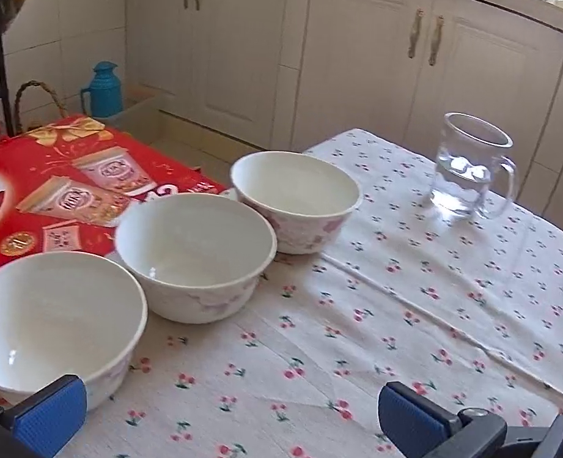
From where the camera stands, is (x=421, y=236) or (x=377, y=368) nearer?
(x=377, y=368)

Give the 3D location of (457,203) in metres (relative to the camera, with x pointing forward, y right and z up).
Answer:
(0.483, 0.197, 0.032)

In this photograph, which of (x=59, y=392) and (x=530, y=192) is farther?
(x=530, y=192)

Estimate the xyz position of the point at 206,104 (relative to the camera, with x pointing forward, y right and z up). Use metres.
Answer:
(1.665, -0.275, 0.475)

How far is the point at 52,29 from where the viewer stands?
56.93 inches

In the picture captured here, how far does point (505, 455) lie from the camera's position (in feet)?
0.248

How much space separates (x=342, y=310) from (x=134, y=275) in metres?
0.156

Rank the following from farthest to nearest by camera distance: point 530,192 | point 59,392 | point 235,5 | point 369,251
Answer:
point 235,5, point 530,192, point 369,251, point 59,392

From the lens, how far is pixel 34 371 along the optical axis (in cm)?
24.4

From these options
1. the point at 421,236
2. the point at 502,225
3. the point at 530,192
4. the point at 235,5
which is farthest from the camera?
the point at 235,5

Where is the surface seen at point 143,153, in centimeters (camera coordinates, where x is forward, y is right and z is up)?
(55.9, -17.3, 9.8)

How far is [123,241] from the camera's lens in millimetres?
296

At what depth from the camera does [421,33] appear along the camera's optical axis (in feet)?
3.657

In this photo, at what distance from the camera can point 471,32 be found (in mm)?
1035

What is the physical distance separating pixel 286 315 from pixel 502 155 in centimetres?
29.1

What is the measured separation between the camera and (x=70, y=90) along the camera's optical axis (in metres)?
1.627

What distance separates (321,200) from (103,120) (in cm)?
128.4

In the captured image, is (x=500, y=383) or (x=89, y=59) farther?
(x=89, y=59)

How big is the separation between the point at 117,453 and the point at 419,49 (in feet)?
3.944

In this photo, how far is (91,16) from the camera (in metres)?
1.555

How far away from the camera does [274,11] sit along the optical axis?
1.334 meters

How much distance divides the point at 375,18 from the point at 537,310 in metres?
1.033

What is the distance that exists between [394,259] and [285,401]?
18.7 centimetres
